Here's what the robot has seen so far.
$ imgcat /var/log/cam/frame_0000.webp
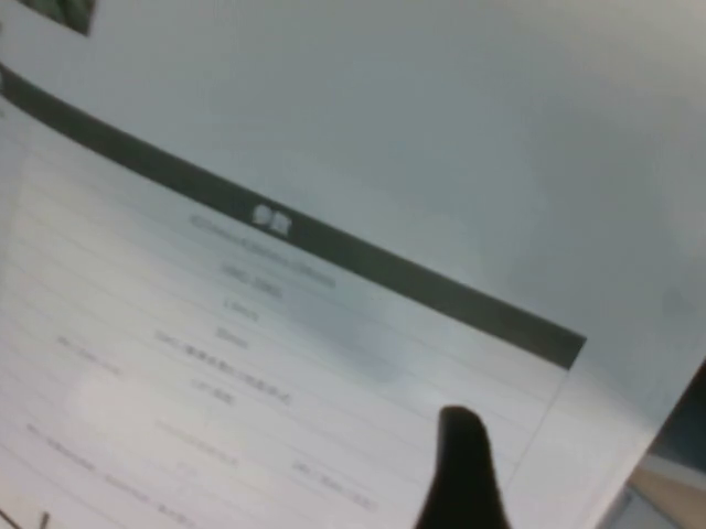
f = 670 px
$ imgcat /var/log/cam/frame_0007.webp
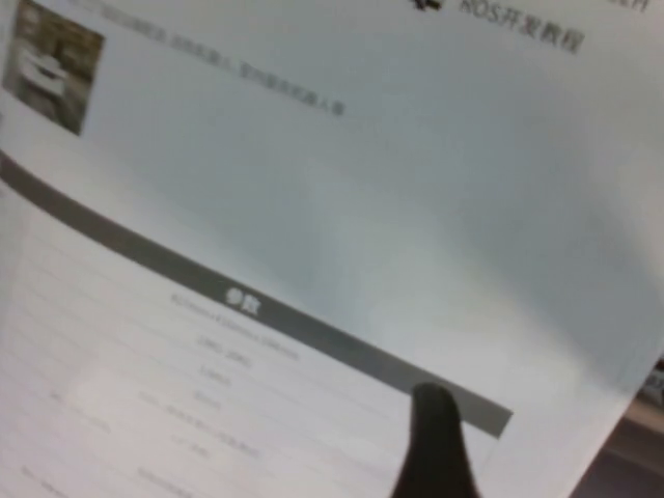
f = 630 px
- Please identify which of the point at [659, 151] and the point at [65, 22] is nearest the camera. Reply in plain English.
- It's the point at [659, 151].
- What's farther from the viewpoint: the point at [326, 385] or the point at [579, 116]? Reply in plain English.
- It's the point at [326, 385].
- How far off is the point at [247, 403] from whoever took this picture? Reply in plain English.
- Estimated at 17.3 cm.
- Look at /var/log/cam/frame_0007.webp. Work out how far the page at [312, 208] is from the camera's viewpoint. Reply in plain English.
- Its depth is about 15.5 cm.
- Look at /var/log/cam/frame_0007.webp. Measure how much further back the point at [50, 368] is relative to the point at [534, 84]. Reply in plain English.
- The point at [50, 368] is farther by 6.6 cm.
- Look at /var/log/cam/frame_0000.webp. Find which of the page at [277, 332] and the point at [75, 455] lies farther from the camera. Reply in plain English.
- That would be the point at [75, 455].
